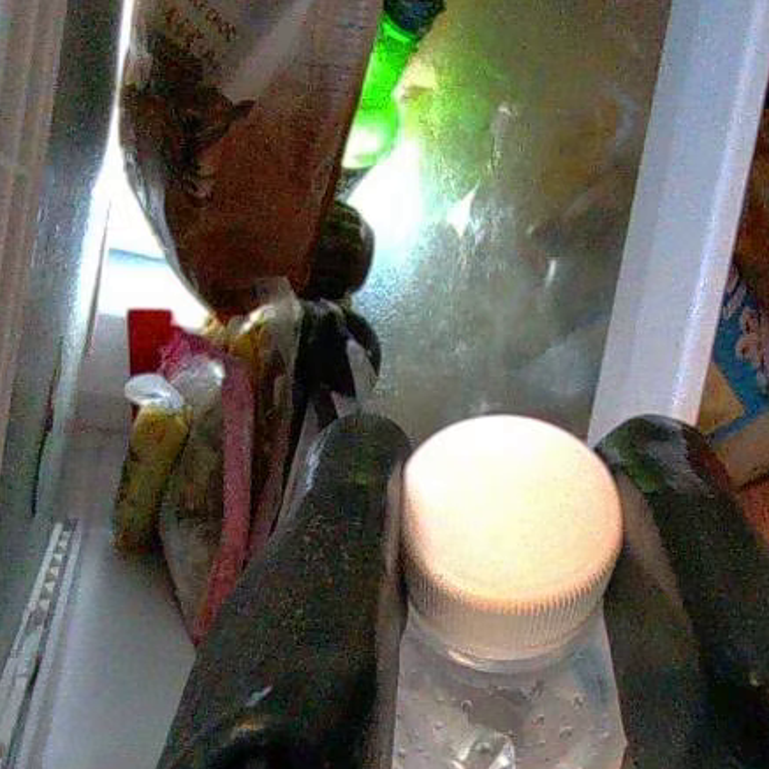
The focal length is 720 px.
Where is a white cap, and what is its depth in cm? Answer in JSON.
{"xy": [511, 502], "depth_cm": 8.5}
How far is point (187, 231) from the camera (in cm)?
37.0
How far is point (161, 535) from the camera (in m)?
0.47
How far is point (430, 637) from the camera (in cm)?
8.8
